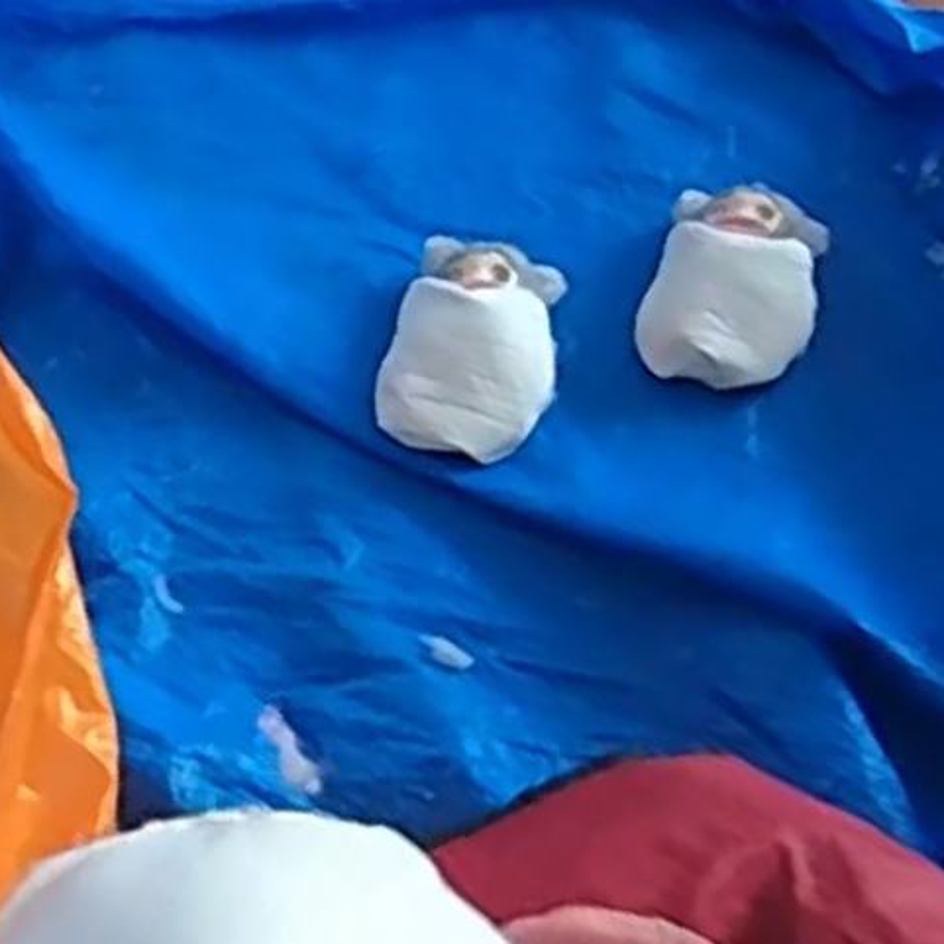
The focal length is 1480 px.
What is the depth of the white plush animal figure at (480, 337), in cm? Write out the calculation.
Endpoints: (505, 243), (433, 454)
Physical size: about 16.6 cm
Size in pixels = sqrt((505 - 433)^2 + (454 - 243)^2) = 223 px
Depth = focal length * physical size / size in pixels = 1480 * 16.6 / 223 = 110.2 cm
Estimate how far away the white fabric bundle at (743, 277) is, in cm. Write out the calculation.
Endpoints: (733, 188), (733, 392)
Physical size: about 15.5 cm
Size in pixels = 392 - 188 = 204 px
Depth = focal length * physical size / size in pixels = 1480 * 15.5 / 204 = 112.5 cm
